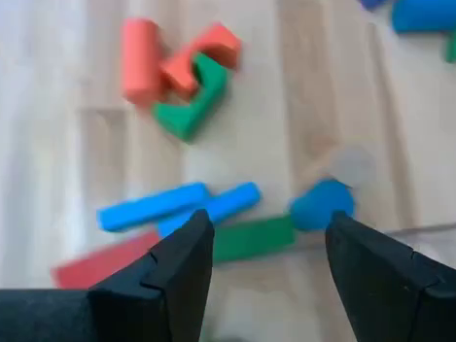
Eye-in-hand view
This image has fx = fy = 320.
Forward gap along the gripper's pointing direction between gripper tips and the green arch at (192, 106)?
Roughly 13.9 cm
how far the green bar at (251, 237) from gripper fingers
Roughly 12.5 cm
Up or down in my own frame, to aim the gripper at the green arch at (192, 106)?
Up
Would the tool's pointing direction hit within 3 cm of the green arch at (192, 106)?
No
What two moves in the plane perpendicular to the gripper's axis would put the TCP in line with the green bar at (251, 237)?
0.2 cm left and 6.8 cm down
